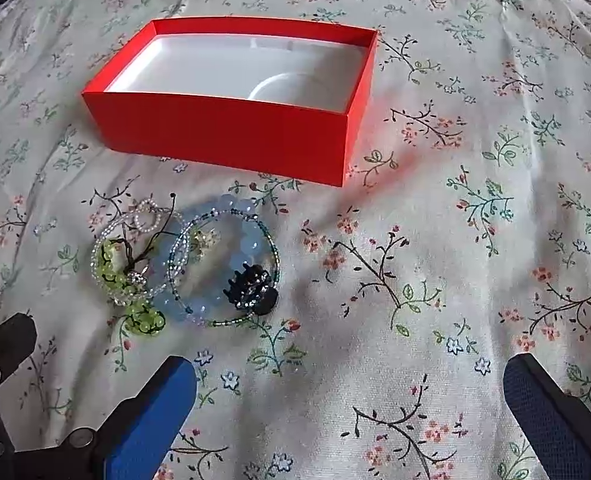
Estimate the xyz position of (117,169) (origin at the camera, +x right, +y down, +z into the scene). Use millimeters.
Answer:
(-128, -50, 237)

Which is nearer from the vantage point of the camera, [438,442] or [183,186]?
[438,442]

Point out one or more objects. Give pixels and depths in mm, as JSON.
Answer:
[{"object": "open red box", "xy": [231, 132], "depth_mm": 197}, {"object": "floral bedspread", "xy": [470, 251], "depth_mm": 186}]

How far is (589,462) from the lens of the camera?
4.6 centimetres

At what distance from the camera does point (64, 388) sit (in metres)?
0.166

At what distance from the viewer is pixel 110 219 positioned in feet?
0.712

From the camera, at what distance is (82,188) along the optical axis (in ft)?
0.758

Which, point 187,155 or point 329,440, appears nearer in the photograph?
point 329,440

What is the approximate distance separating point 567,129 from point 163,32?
0.331 meters

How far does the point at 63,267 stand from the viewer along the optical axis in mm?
205

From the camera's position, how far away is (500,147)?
8.49 inches

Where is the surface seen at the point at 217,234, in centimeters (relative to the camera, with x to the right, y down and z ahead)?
(-4.4, -0.3, 20.6)

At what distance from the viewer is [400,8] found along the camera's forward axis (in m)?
0.302

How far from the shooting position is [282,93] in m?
0.213

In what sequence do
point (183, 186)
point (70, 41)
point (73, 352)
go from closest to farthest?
point (73, 352) → point (183, 186) → point (70, 41)

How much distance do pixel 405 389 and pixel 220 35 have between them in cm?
25.7

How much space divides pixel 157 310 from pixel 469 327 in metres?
0.164

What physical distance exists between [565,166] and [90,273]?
0.329 meters
